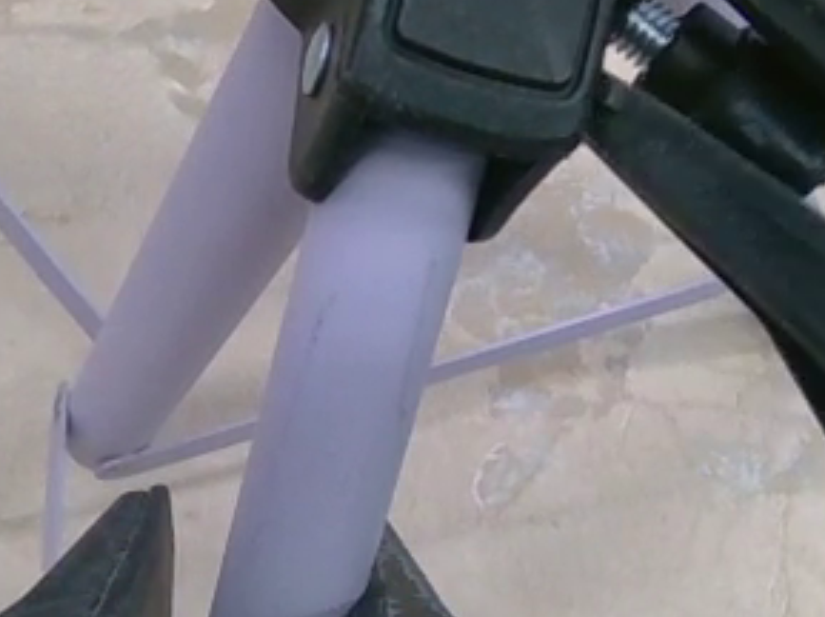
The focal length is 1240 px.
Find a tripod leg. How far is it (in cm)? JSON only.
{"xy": [389, 227], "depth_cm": 9.7}
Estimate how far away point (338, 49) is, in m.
0.09
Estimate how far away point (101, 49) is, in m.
0.34
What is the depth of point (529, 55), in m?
0.09
